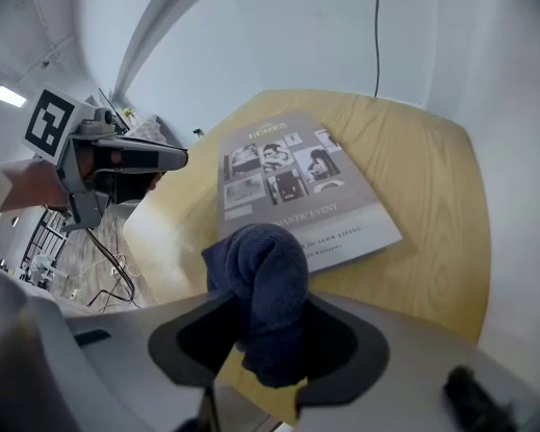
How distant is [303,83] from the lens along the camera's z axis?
20.63 inches

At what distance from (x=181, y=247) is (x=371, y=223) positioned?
0.248 m

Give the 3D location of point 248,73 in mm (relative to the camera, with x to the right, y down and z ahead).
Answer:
(-111, -730, 631)

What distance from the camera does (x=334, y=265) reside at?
128mm

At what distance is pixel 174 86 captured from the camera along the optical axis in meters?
1.009

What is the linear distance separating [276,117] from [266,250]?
0.878 ft

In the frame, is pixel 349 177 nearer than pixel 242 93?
Yes

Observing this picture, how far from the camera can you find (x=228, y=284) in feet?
0.327

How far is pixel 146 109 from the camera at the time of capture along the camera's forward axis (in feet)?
5.476

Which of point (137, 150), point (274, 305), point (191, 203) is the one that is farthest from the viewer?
point (191, 203)

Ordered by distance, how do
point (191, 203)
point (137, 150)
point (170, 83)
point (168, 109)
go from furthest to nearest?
point (168, 109)
point (170, 83)
point (191, 203)
point (137, 150)

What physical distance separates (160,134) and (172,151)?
236.7 cm

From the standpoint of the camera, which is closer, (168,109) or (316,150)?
(316,150)

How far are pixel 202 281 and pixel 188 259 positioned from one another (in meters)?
0.042

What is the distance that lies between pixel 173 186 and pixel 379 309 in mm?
375

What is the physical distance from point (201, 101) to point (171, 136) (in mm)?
1400

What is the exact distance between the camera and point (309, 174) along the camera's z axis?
0.179 meters

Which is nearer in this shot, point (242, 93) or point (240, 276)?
point (240, 276)

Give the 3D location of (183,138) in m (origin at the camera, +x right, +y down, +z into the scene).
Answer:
(-1.141, -1.016, 1.791)

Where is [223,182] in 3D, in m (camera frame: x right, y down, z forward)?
(-0.064, -0.046, 0.207)

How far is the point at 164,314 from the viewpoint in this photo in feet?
0.195

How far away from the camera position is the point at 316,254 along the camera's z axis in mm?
134

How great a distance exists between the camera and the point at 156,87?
114.4 cm
